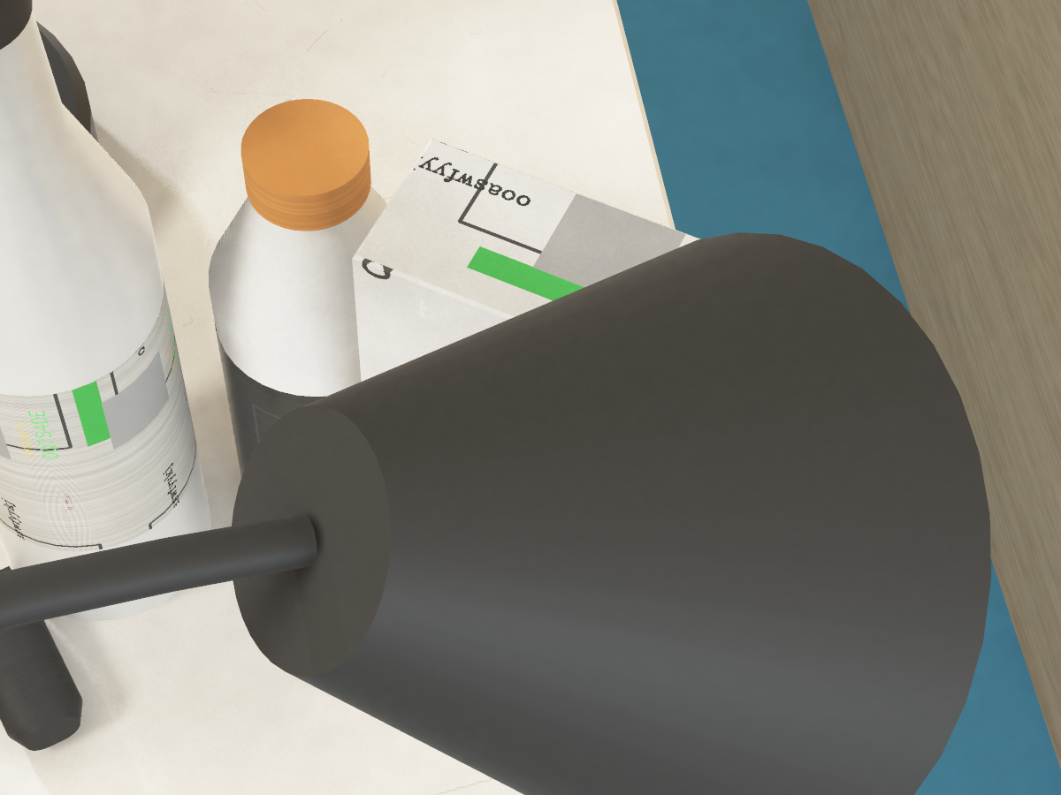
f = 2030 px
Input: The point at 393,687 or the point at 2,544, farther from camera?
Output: the point at 2,544
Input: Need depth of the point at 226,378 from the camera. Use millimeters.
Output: 535 mm
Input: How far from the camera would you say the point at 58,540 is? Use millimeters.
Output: 544 mm
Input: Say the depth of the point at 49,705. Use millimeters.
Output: 549 mm
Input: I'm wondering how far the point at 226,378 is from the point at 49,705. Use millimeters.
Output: 102 mm
